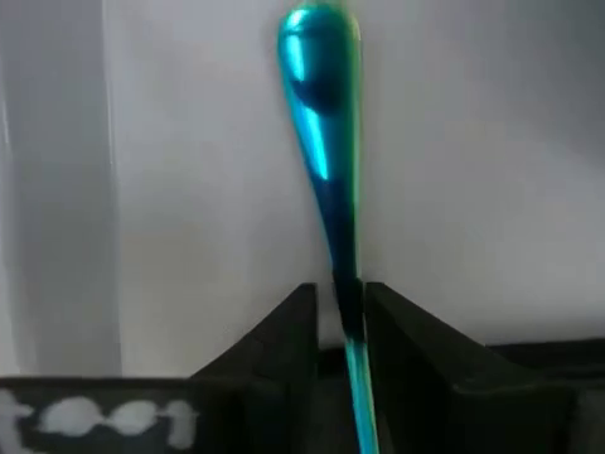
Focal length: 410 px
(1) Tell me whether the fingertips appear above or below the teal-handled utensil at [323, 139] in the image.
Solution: Below.
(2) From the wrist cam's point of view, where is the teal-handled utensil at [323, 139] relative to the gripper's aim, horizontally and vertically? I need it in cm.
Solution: 0.6cm left, then 4.2cm up.
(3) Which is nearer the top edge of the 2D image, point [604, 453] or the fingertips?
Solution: The fingertips.
